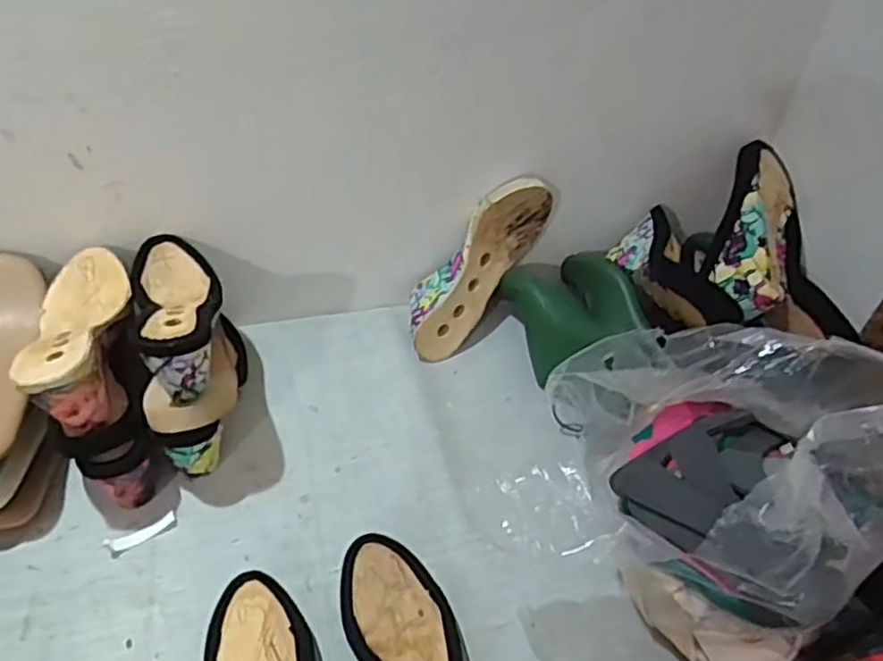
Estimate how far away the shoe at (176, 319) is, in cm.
66.5
